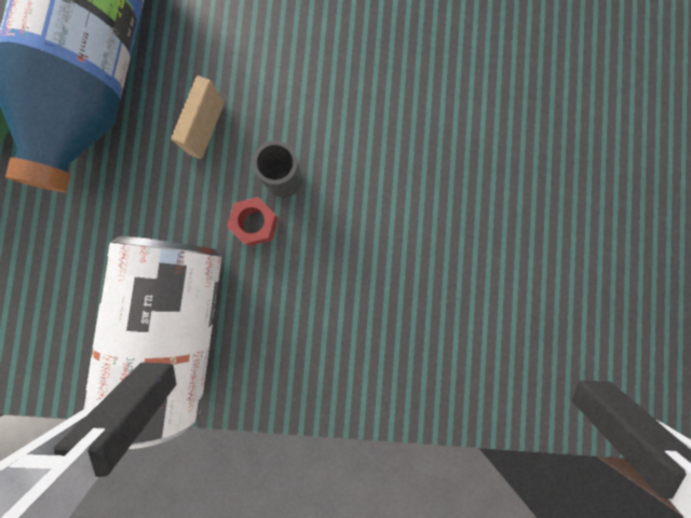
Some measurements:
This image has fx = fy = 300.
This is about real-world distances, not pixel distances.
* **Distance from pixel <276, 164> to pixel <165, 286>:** 0.125 m
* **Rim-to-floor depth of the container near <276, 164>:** 0.034 m
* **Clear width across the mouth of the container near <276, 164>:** 0.025 m
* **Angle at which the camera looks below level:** 86 deg
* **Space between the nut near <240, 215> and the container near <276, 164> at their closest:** 0.010 m
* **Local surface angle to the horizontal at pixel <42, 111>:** 40 deg
